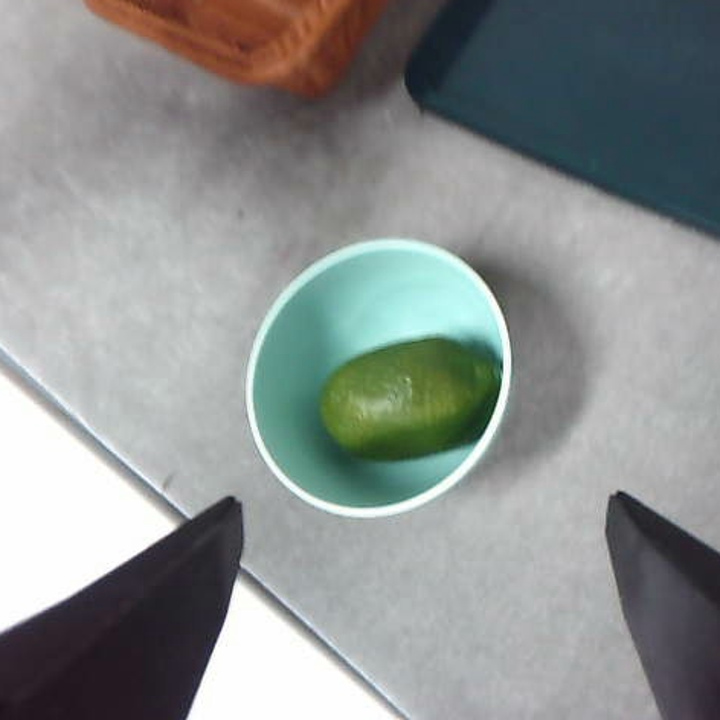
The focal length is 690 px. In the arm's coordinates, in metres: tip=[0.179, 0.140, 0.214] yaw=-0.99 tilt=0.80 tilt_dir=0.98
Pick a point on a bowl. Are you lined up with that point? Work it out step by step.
Bowl: pixel (282, 356)
Going straight down, the gripper lands at: (588, 568)
Error right in the picture ≈ -0.125 m
Error up in the picture ≈ 0.093 m
Picture right, in the arm's axes = (cos(yaw), sin(yaw)) = (cos(-0.99), sin(-0.99)) = (0.549, -0.836)
Picture up, in the arm's axes = (-sin(yaw), cos(yaw)) = (0.836, 0.549)
Move = error right × picture right + error up × picture up = -0.125 × (0.549, -0.836) + 0.093 × (0.836, 0.549) = (0.009, 0.156) m
New position = tip + move = (0.179, 0.140) + (0.009, 0.156) = (0.188, 0.296) m
Length of the move = √(0.009² + 0.156²) = 0.156 m
Lined up (within 0.02 m)? 0.156 ≥ 0.02, so no
